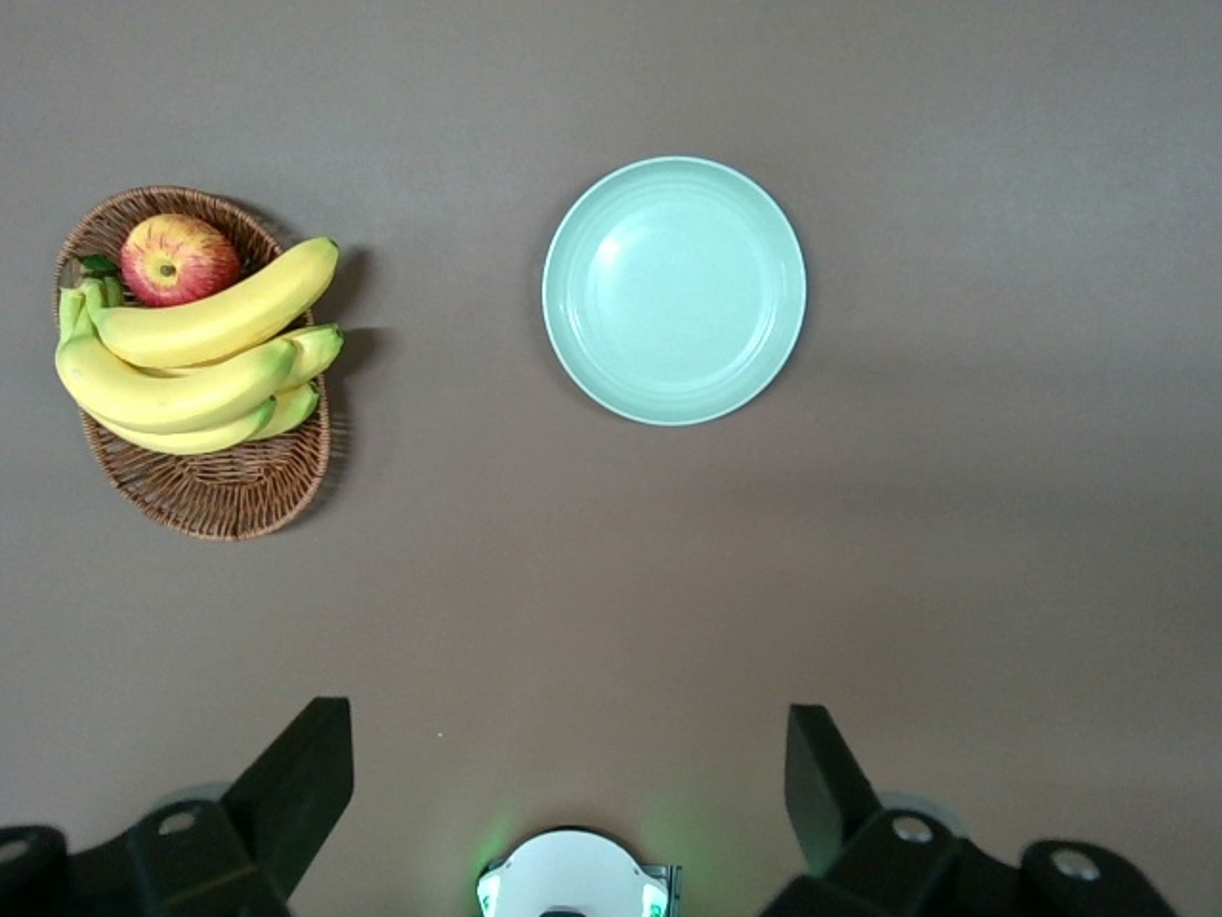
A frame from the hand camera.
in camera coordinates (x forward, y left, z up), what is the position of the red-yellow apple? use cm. (52.0, 31.0, 14.7)
